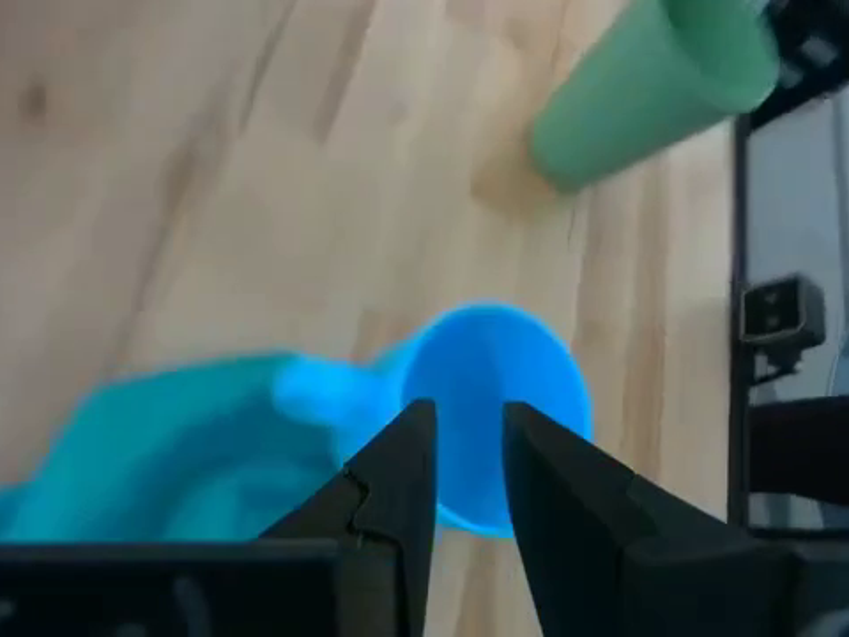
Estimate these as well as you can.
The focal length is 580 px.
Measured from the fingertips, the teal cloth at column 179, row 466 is 17.2 cm away.
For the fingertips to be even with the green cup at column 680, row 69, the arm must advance 20.7 cm.
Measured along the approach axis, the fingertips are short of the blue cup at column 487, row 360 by 13.9 cm.
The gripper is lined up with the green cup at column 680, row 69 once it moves 11.6 cm to the right and 7.8 cm up.
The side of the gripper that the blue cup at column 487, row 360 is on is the right.
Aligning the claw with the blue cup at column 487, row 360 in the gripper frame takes 2.0 cm to the right and 4.7 cm down.
